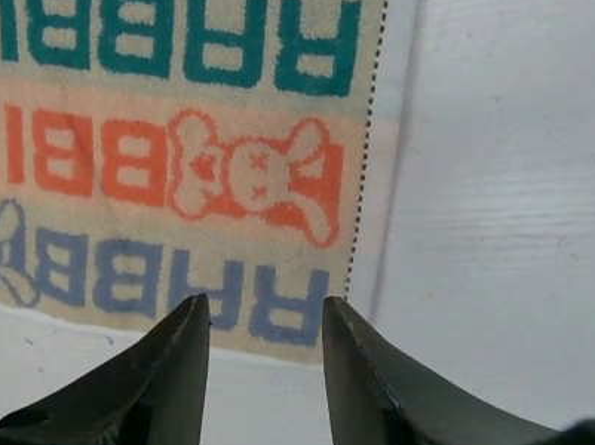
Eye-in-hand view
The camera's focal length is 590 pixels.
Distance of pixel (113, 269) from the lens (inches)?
11.7 in.
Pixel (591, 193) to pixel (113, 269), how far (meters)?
0.225 m.
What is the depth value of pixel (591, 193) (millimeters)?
245 mm.
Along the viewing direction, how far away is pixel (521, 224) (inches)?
10.0 in.
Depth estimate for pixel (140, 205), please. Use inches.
11.2 in.
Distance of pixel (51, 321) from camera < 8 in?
No.
